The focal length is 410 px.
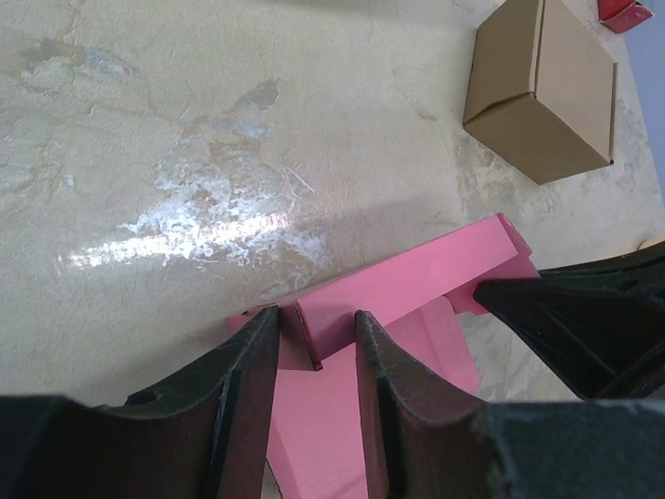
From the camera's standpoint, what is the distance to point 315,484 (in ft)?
0.689

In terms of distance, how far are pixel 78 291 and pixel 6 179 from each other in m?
0.052

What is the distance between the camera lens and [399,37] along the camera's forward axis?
294 mm

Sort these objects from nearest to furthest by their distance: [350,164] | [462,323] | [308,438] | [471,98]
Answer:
[308,438] → [350,164] → [462,323] → [471,98]

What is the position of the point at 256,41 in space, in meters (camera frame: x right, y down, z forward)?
(-0.048, -0.121, 0.230)

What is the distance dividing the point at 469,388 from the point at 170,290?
0.653 ft

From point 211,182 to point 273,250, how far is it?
4.8 centimetres

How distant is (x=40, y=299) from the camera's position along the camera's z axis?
0.163 meters

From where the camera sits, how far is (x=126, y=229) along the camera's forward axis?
18.3cm

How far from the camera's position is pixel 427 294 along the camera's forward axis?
0.171m

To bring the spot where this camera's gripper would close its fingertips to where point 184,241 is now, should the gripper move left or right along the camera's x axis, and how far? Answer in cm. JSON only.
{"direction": "left", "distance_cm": 6.7}

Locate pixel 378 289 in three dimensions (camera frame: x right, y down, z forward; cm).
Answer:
(1.5, 1.4, 15.8)

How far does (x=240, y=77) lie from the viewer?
0.222m

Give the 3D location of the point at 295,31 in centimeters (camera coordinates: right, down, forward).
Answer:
(-2.7, -13.5, 24.6)

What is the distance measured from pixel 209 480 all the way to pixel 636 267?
19.7cm

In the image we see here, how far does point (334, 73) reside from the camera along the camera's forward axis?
0.257 meters

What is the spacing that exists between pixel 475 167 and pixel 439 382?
27.1 centimetres

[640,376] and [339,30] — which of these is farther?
[339,30]

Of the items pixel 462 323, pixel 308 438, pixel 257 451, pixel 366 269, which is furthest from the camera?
pixel 462 323

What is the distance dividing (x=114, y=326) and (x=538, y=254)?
33.0 centimetres

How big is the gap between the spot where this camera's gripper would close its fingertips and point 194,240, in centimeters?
8.6

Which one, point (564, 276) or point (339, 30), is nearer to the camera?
point (564, 276)

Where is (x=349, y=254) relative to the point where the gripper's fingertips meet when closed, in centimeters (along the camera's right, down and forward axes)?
(1.5, -2.4, 9.9)

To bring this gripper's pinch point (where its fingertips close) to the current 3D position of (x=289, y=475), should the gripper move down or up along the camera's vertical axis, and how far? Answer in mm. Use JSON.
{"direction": "down", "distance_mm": 89}

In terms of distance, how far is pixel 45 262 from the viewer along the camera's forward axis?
0.165 metres

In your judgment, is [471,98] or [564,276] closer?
[564,276]

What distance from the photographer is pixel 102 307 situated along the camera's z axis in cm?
17.4
